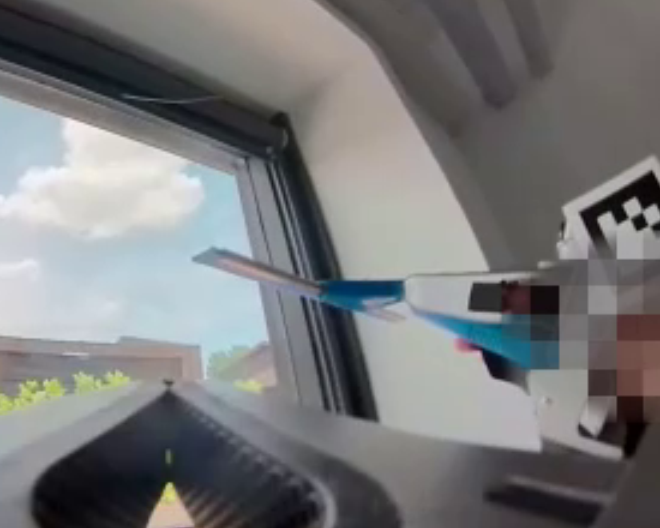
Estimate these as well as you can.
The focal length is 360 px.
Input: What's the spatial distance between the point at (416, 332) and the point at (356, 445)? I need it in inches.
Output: 23.8
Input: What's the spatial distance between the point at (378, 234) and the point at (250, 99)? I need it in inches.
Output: 16.6
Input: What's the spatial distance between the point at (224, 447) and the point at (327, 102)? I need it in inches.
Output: 32.7
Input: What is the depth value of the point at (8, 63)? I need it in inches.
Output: 12.7
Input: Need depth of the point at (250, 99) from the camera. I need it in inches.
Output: 31.0
